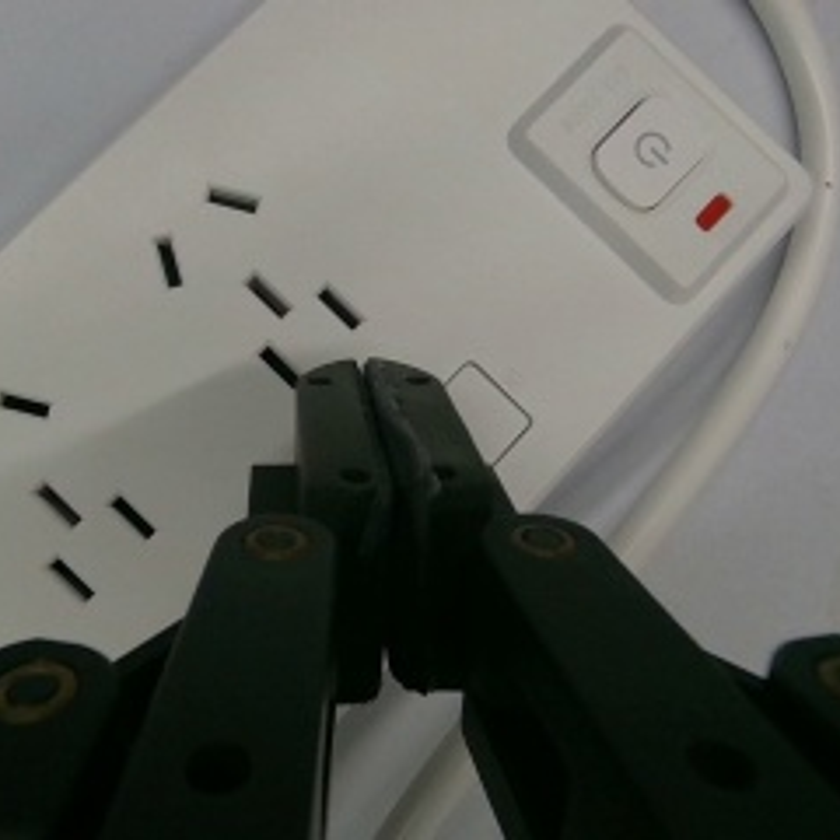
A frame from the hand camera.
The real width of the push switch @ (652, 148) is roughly 17 mm.
